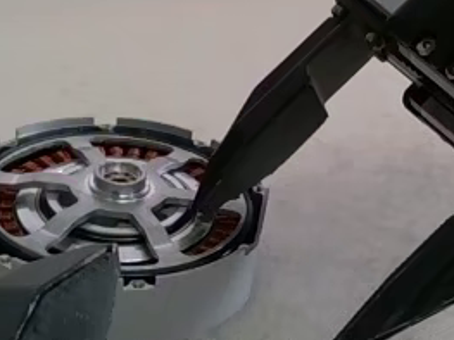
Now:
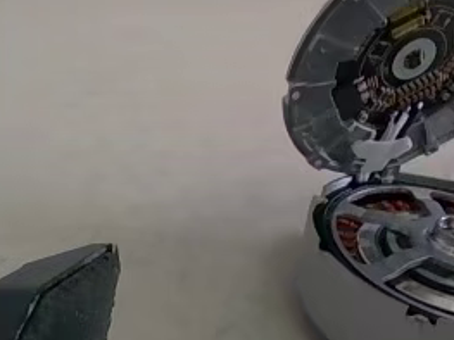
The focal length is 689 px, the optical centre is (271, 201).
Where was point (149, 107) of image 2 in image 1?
[175, 104]
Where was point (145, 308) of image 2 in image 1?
hidden
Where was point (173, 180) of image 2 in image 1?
hidden
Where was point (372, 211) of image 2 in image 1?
moved
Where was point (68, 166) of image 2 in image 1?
hidden
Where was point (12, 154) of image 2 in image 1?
hidden
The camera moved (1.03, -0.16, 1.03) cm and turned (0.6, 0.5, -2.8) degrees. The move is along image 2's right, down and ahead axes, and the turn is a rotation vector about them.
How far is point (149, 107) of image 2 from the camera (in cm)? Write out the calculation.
Match in image 1: (175, 104)
Lens distortion: small
Without the rotation = (175, 104) rotated by (-0.6, -0.5, 2.8) degrees = (174, 107)
Disparity in x = 174 - 149 = 25 px
Pixels from centre = 174 - 271 = -97 px
Depth = (focal length × move right - pixels from centre × move ahead) / disparity = (689 × 1.03 - (-97) × 1.03) / 25 = (709.67 - (-99.91)) / 25 = 809.58 / 25 = 32.4 cm
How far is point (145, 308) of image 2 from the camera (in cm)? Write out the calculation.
Match in image 1: hidden, so can't triangulate
Depth by eye ≈ 20.1 cm
